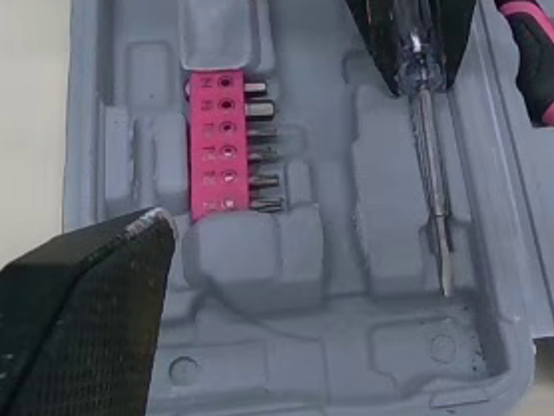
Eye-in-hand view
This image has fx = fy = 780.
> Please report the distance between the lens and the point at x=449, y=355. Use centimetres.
21.0 centimetres
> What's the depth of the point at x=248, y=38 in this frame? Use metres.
0.241 metres
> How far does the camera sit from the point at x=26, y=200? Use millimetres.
243 millimetres
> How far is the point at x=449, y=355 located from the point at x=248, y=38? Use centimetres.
11.2 centimetres
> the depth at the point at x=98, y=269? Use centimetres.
7.9 centimetres
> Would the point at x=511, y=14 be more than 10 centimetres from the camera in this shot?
yes
